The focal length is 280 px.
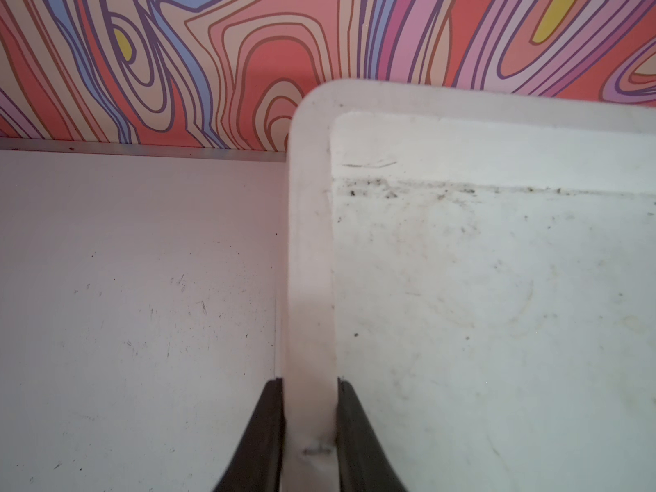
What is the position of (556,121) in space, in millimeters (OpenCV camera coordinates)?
(94, -49, 122)

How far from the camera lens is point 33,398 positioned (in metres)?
0.262

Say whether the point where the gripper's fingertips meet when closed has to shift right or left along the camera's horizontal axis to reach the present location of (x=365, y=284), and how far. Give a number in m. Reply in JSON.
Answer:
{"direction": "right", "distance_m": 0.023}

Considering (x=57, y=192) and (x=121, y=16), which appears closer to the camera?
(x=121, y=16)

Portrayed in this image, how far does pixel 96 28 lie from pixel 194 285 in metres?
0.282

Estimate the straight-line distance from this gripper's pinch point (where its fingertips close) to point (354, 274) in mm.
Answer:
47

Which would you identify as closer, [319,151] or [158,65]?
[319,151]

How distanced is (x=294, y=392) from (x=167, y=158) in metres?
0.418

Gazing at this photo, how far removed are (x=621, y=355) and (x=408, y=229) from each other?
0.102m

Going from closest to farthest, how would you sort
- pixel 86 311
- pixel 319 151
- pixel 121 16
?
pixel 319 151 < pixel 121 16 < pixel 86 311

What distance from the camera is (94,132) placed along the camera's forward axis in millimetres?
380

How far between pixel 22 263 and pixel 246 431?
418 mm

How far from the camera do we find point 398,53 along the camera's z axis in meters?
0.339

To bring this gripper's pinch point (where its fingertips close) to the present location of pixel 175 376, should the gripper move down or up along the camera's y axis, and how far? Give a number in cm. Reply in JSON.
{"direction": "down", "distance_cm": 8.6}

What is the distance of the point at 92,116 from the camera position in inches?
14.05

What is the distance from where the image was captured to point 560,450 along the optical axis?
11.1cm

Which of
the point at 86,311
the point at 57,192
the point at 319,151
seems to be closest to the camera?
the point at 319,151

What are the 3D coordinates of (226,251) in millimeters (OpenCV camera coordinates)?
(-136, 7, 356)

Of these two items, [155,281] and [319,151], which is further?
[155,281]

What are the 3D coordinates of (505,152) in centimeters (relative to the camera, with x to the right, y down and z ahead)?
(7.9, -3.9, 12.9)

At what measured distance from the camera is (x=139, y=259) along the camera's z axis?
0.331 meters

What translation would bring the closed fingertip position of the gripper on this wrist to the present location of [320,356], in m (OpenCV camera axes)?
(0.005, -0.019, -0.015)

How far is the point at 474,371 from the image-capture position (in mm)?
113

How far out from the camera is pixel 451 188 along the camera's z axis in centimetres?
13.9

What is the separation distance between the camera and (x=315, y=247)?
90 millimetres

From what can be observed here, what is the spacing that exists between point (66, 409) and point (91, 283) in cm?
12.5

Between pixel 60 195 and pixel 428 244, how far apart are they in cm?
45.8
